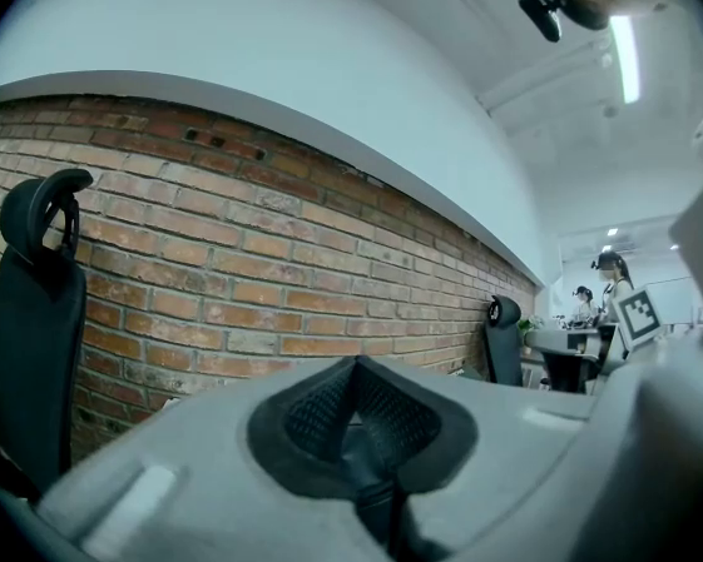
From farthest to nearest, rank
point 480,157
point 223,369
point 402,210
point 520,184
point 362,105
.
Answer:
point 520,184, point 480,157, point 402,210, point 362,105, point 223,369

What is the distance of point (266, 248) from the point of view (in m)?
0.421

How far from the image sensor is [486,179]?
779 millimetres

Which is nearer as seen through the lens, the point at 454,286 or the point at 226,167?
the point at 226,167

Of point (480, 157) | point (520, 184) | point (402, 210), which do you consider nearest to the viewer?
point (402, 210)

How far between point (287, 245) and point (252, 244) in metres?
0.083

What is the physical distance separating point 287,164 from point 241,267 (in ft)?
0.969

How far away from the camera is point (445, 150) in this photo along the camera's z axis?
0.581 meters

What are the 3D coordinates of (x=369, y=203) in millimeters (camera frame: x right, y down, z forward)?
(55, -247, 569)

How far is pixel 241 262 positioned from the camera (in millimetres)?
393

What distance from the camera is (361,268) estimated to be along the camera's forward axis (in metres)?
0.550

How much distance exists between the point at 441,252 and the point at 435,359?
0.455 m

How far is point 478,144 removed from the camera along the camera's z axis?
78.0 cm

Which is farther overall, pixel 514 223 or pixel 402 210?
pixel 514 223

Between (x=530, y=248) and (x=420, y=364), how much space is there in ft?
4.911

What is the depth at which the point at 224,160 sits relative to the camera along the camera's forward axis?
1.185 feet

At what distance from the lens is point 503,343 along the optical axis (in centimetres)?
83.9

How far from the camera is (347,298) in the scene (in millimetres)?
526

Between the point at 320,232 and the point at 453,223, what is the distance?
66.6 cm

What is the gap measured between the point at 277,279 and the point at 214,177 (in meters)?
0.293

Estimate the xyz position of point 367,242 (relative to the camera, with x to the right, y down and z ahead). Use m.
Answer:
(0.049, -0.118, 0.564)

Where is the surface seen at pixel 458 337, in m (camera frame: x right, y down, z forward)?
(0.497, 0.272, 0.806)

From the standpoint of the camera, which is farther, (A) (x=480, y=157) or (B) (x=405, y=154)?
(A) (x=480, y=157)
